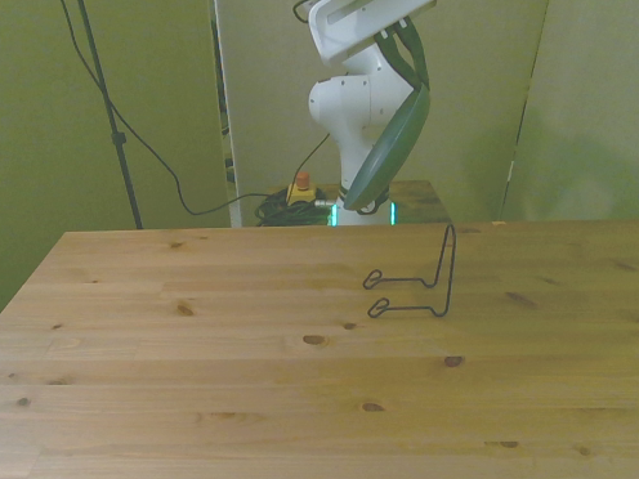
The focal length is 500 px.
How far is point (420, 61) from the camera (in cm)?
65.0
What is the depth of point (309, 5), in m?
0.667
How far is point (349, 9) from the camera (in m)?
0.662
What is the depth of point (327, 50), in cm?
67.1
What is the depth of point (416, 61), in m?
0.651
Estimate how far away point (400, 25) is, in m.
0.655
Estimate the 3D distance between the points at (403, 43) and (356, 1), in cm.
8.3
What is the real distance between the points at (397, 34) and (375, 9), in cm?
4.3
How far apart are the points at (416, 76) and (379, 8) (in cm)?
10.2
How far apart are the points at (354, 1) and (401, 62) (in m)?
0.102
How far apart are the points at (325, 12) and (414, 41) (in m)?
0.126
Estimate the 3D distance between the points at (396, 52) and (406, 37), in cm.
2.2
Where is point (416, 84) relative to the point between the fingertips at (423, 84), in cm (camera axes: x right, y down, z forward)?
-1.0, 0.2, -0.5
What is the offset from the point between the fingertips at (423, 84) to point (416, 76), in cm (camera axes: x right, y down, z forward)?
-1.1, -0.7, -0.9
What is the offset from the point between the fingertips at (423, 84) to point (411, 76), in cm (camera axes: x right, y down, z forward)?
-1.7, -0.7, -0.8
